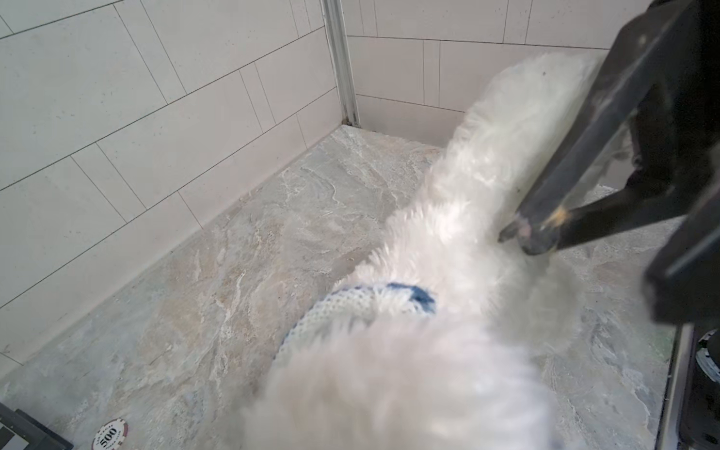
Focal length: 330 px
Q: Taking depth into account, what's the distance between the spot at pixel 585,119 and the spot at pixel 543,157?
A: 1.5 centimeters
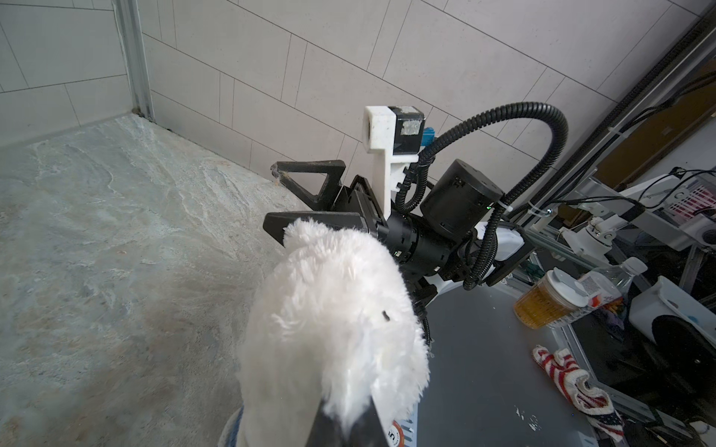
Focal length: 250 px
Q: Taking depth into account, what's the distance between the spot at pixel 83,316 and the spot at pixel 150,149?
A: 40.1 centimeters
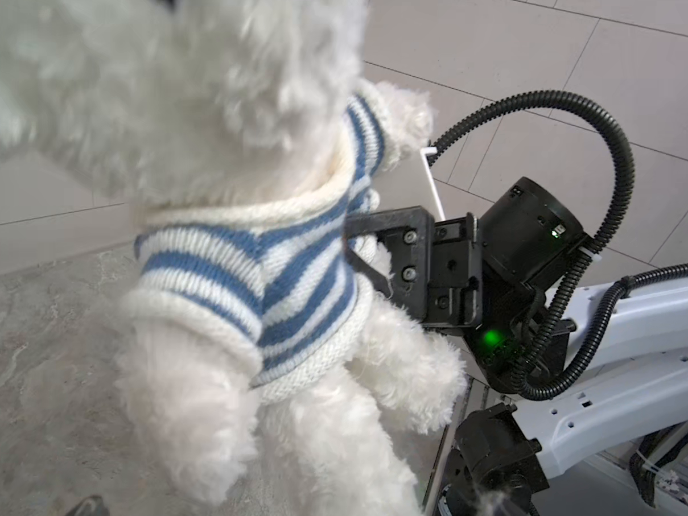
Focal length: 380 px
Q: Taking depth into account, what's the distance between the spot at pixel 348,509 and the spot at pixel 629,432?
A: 35.2 centimeters
